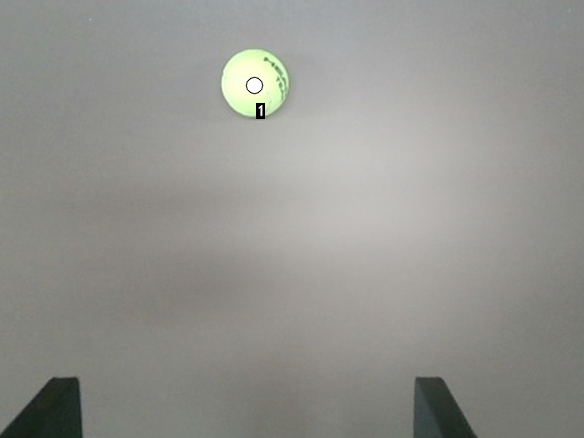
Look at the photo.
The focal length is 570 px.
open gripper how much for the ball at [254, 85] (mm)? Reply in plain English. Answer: Edge to edge, the ball at [254, 85] spans 66 mm.
